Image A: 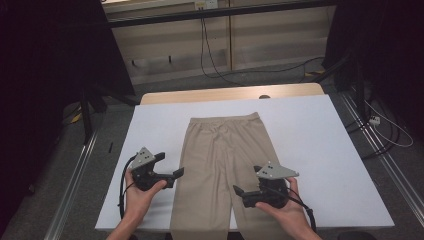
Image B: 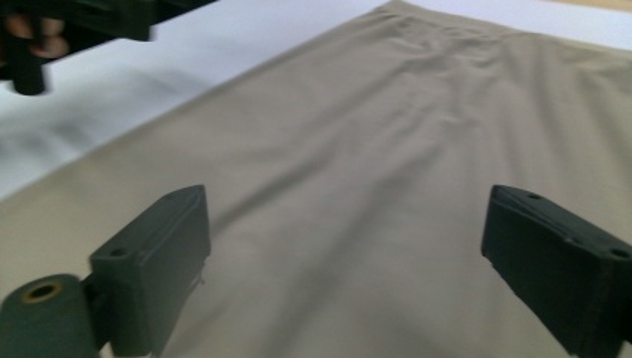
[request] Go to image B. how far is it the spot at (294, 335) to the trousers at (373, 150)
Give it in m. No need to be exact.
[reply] Roughly 0.12 metres
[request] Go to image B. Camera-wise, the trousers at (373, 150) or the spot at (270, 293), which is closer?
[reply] The spot at (270, 293)
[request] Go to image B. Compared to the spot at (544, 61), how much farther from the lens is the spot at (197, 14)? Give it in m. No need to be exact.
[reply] Roughly 0.16 metres
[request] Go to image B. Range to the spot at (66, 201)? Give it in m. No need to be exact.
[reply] Roughly 0.20 metres
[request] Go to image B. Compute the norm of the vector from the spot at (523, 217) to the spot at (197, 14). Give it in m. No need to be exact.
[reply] Roughly 0.45 metres
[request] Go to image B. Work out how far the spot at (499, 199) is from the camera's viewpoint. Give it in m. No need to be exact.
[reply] Roughly 0.09 metres
